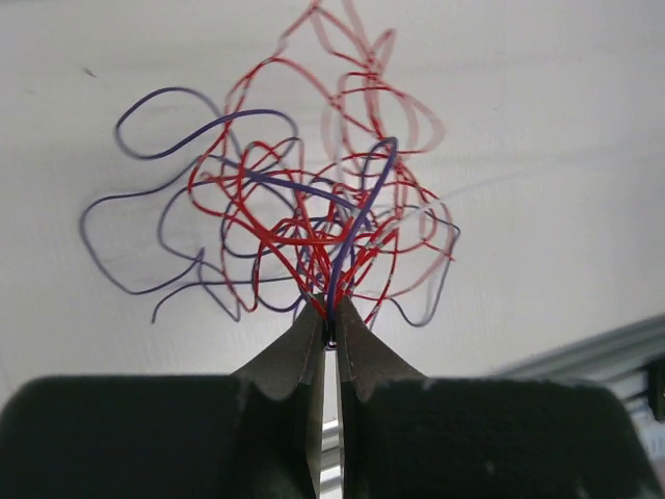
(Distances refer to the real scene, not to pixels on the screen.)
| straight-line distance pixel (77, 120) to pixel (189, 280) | 119 millimeters |
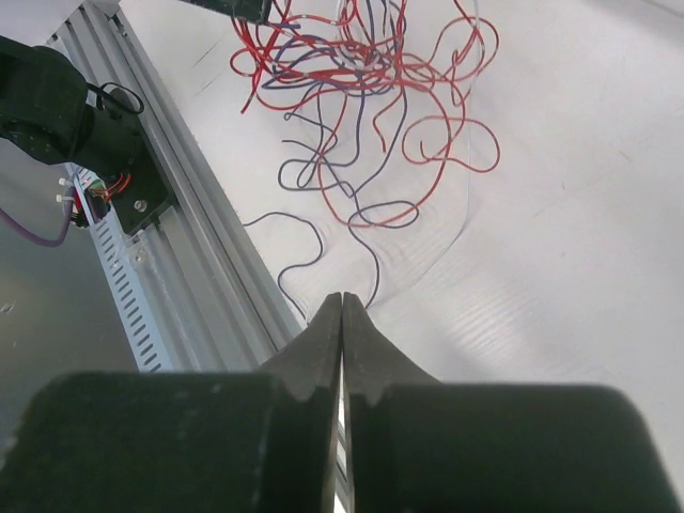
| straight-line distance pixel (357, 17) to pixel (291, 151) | 148 millimeters |
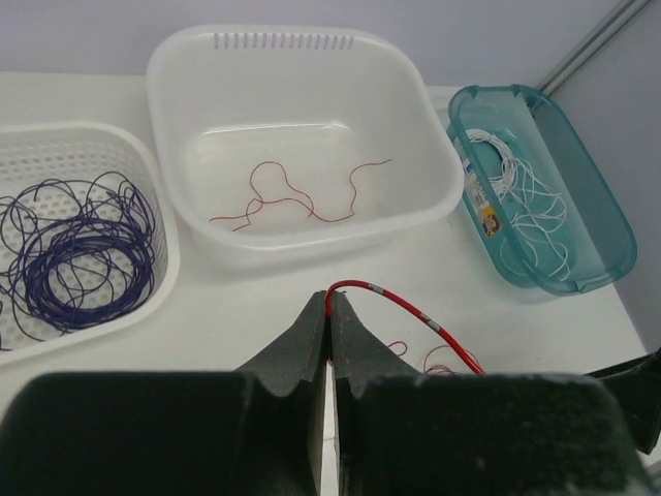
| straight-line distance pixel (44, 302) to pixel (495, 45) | 780 millimeters |
